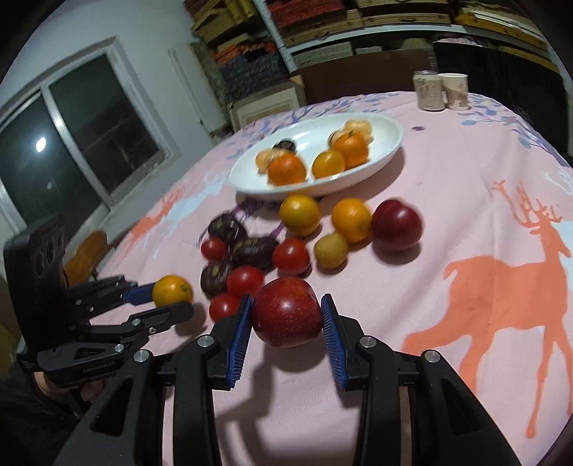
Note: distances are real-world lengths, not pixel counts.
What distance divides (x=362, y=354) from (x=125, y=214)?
143.2cm

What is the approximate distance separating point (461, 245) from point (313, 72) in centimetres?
144.8

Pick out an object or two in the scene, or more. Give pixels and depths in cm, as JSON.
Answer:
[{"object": "red apple", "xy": [286, 311], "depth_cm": 9.9}]

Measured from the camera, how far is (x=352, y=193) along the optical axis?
23.2 cm

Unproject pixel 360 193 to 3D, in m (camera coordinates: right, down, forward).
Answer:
(0.079, -0.056, 0.228)

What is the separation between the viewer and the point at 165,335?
185 millimetres

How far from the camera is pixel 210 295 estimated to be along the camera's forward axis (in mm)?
190

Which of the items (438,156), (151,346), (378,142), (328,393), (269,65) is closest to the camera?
(328,393)

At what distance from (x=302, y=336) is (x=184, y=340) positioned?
5.17 inches

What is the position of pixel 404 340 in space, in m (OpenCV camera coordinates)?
(0.069, 0.057, 0.109)

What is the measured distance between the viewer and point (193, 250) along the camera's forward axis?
0.892ft

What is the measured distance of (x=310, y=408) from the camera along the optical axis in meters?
0.102

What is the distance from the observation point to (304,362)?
127mm

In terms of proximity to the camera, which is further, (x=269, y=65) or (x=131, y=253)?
(x=269, y=65)

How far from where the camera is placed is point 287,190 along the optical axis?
8.36 inches

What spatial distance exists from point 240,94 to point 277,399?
1.940 m

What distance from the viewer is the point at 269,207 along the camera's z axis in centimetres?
27.2

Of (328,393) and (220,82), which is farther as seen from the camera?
(220,82)
